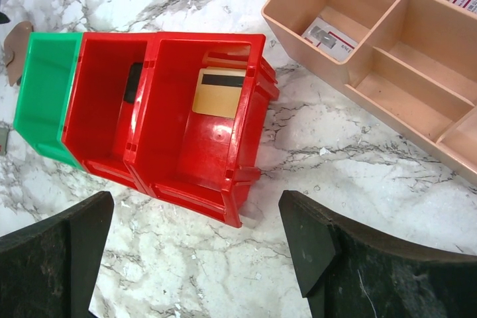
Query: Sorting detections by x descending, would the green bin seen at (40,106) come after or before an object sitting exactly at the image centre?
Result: After.
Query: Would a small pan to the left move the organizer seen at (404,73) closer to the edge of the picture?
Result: Yes.
